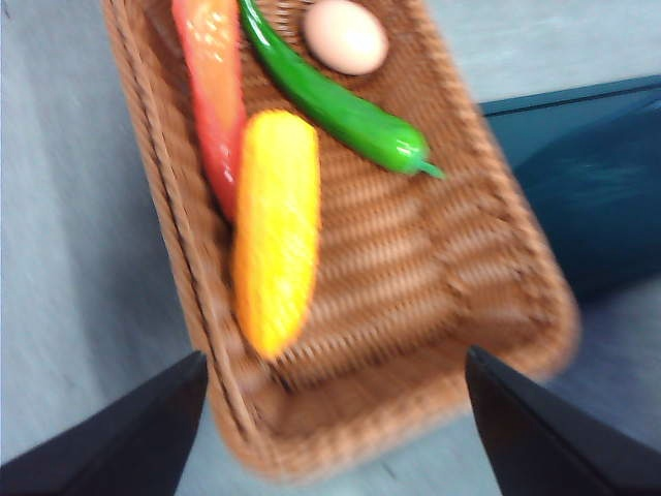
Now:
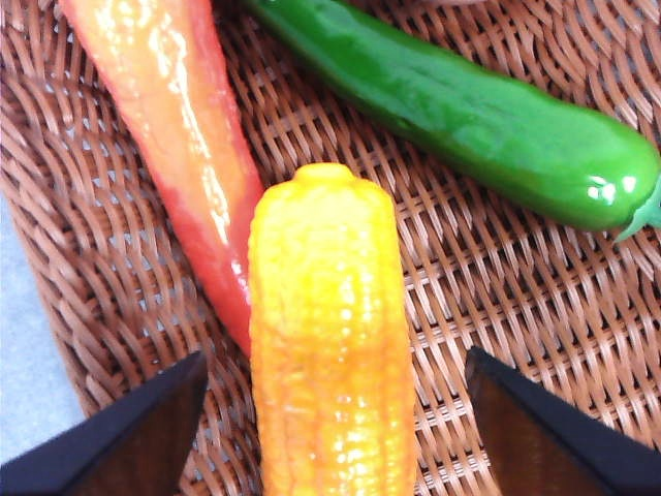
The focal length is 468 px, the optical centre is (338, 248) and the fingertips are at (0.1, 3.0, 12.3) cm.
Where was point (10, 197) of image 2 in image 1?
[125, 74]
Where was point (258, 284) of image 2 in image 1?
[252, 153]
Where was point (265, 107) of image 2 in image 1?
[250, 96]
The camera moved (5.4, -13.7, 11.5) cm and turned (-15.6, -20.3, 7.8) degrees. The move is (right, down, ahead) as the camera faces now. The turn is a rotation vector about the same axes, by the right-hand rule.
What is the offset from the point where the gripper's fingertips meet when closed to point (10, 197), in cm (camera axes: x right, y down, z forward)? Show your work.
In image 1: (125, 74)
Lens distortion: small
Corrected for the turn = (125, 74) rotated by (15.6, 20.3, -7.8) degrees = (258, -41)
Disparity in x = 258 − 10 = 248 px
Pixels from centre = 258 − 338 = -80 px
Depth = (focal length × move right − pixels from centre × move ahead) / disparity = (468 × 5.4 − (-80) × 11.5) / 248 = (2527.2 − (-920)) / 248 = 3447.2 / 248 = 13.9 cm
Right of the camera = (x − centre x) × depth / focal length = (10 − 338) × 13.9 / 468 = -9.7 cm
Down from the camera = (y − centre y) × depth / focal length = (197 − 248) × 13.9 / 468 = -1.5 cm
From the fingertips = (right, down, depth) − fingertips = (-9.7, -1.5, 13.9) − (0.1, 3.0, 12.3) = (-9.8, -4.5, 1.6) cm
Is that point where the fingertips would close? no
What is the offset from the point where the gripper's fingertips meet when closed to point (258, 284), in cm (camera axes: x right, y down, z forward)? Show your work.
In image 1: (252, 153)
Lens distortion: small
Corrected for the turn = (252, 153) rotated by (15.6, 20.3, -7.8) degrees = (397, 12)
Disparity in y = 12 − 284 = -272 px
Pixels from centre = 12 − 248 = -236 px
Depth = (focal length × move down − pixels from centre × move ahead) / disparity = (468 × (-13.7) − (-236) × 11.5) / (-272) = (-6411.6 − (-2714)) / (-272) = -3697.6 / (-272) = 13.6 cm
Right of the camera = (x − centre x) × depth / focal length = (258 − 338) × 13.6 / 468 = -2.3 cm
Down from the camera = (y − centre y) × depth / focal length = (284 − 248) × 13.6 / 468 = 1.0 cm
From the fingertips = (right, down, depth) − fingertips = (-2.3, 1.0, 13.6) − (0.1, 3.0, 12.3) = (-2.4, -2.0, 1.3) cm
Is that point where the fingertips would close? no
